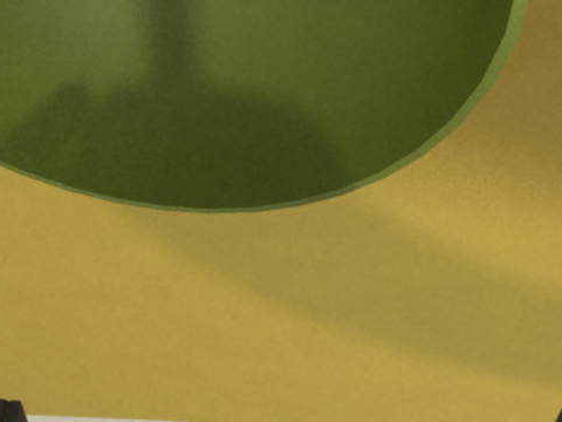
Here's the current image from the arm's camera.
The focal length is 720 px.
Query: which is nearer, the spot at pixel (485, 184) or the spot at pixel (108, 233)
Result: the spot at pixel (485, 184)
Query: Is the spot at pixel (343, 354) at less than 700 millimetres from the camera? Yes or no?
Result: yes
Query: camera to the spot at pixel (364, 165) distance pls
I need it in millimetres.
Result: 207 millimetres
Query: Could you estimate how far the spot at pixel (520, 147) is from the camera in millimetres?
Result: 286 millimetres
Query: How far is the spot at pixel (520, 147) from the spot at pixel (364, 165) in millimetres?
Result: 106 millimetres
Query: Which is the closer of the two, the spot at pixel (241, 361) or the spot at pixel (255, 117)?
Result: the spot at pixel (255, 117)
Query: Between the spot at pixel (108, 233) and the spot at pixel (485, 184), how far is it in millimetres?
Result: 199 millimetres
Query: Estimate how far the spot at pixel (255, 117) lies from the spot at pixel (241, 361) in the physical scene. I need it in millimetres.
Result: 328 millimetres
